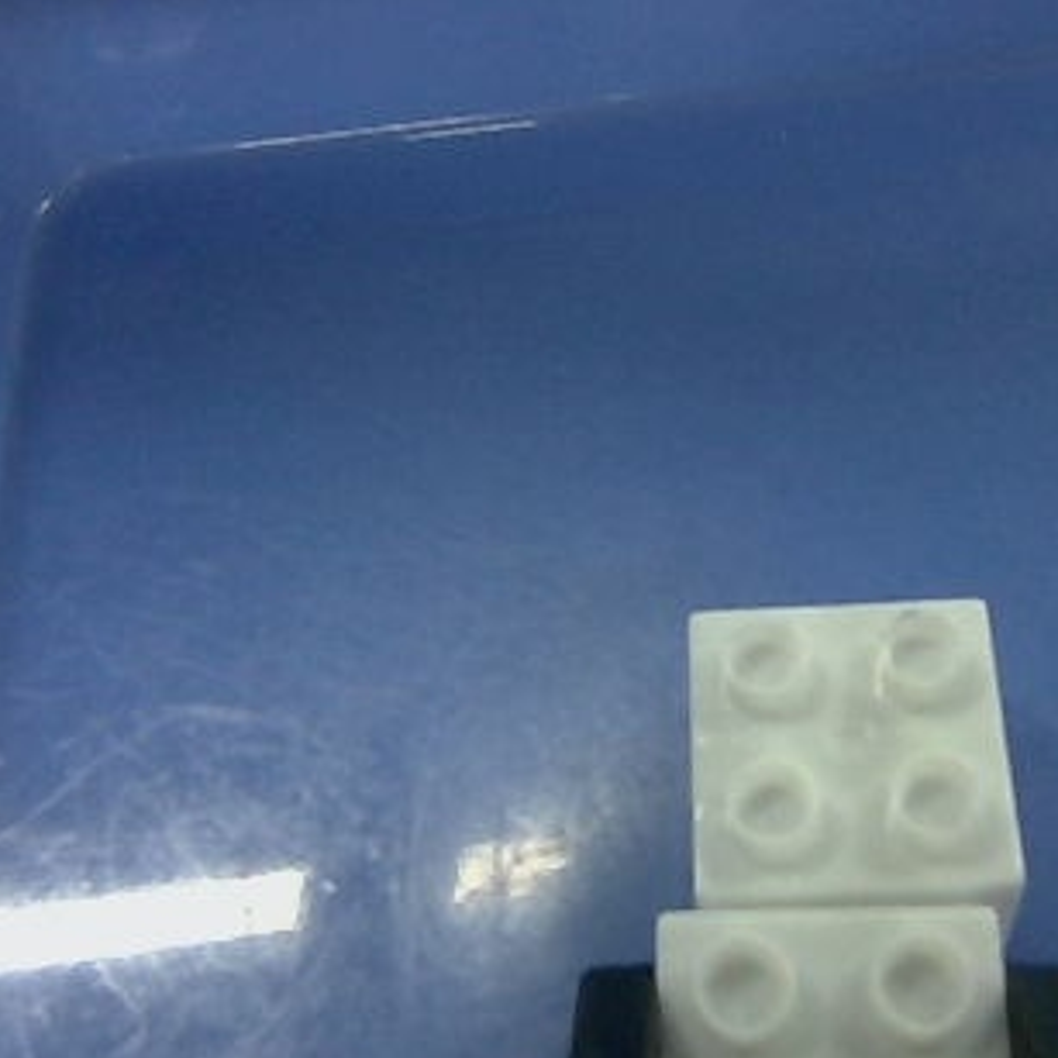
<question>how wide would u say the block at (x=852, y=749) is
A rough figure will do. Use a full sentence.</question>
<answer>From the image, the width of the block at (x=852, y=749) is estimated at 3cm.</answer>
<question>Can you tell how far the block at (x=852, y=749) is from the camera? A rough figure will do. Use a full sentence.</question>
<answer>Judging by eye, the block at (x=852, y=749) is 16cm from the camera.</answer>
